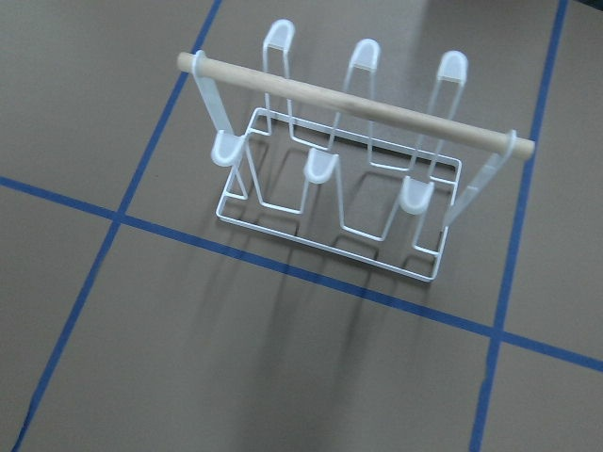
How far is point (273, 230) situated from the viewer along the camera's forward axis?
448mm

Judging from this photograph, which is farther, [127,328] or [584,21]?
[584,21]

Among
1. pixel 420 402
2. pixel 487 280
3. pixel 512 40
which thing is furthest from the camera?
pixel 512 40

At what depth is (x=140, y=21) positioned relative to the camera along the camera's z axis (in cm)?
53.9

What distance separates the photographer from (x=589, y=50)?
0.496m

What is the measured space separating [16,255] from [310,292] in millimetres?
314

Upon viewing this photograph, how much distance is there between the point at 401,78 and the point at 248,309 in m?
0.309

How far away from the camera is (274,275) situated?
0.440m

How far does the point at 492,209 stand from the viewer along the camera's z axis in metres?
0.448

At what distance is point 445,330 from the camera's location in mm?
417

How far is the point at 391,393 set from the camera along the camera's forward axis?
404 mm

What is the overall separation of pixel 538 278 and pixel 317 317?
221 millimetres

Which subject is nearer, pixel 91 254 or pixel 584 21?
pixel 91 254

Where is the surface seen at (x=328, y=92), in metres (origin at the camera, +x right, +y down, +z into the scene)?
(0.018, -0.090, 0.297)

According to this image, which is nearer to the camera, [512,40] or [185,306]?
[185,306]

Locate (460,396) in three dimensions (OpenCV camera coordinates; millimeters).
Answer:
(145, 159, 400)

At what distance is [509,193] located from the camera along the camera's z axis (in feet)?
1.485

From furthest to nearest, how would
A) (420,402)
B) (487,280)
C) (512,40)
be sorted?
(512,40)
(487,280)
(420,402)

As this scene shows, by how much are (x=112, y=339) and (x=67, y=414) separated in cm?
7.8

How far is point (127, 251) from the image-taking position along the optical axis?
455mm

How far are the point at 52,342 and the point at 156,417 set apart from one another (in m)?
0.131

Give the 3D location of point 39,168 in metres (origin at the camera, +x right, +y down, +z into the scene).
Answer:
(-0.296, -0.063, 0.488)

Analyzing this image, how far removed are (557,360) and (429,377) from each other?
120 mm
